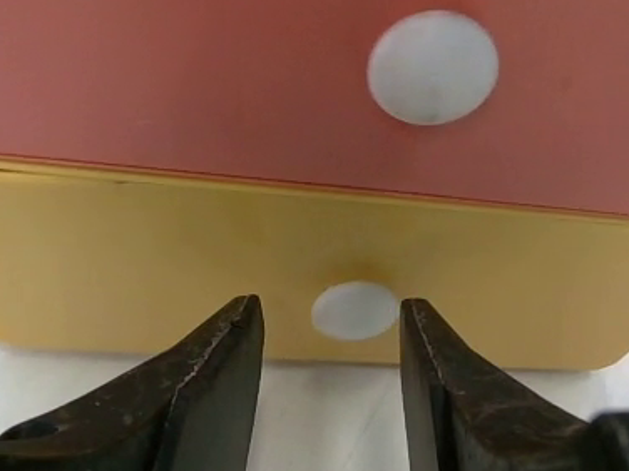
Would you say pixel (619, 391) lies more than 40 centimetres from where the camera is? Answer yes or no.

no

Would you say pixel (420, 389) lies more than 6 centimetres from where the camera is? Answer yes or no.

yes

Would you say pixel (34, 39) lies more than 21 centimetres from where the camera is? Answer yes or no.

no

